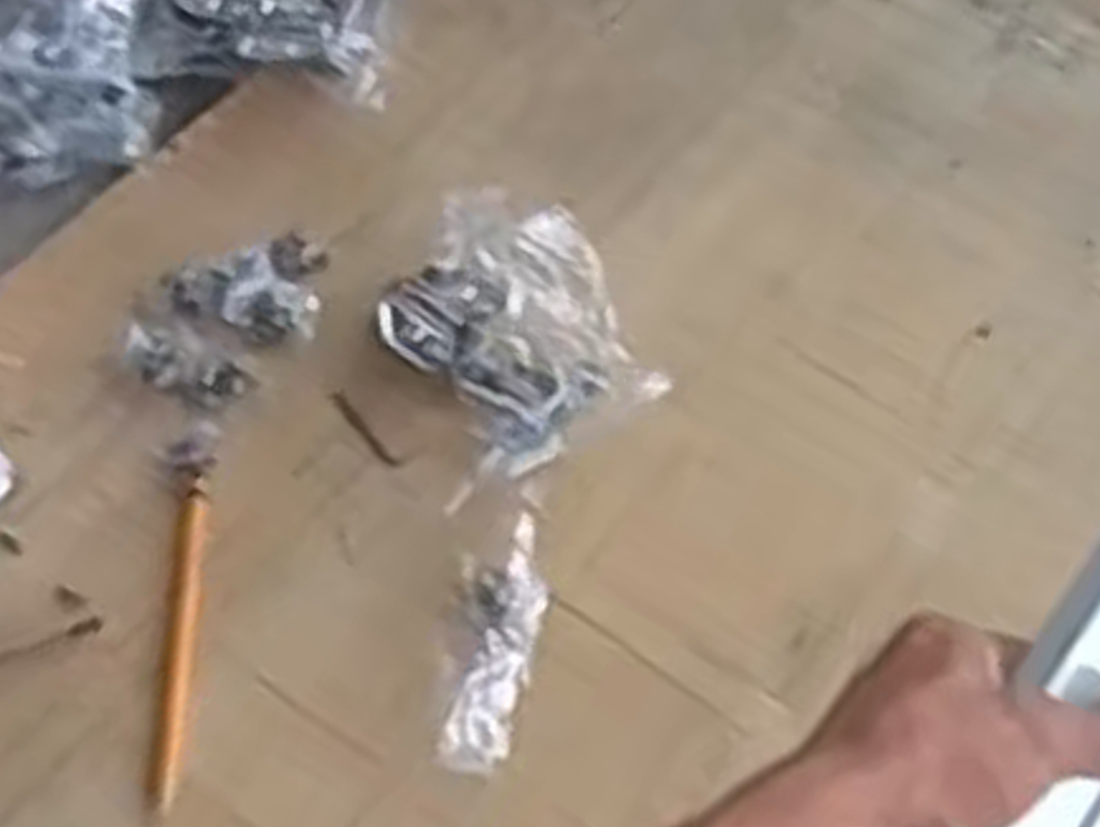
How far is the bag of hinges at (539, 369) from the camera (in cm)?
83.4
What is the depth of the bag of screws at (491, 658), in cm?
74.9
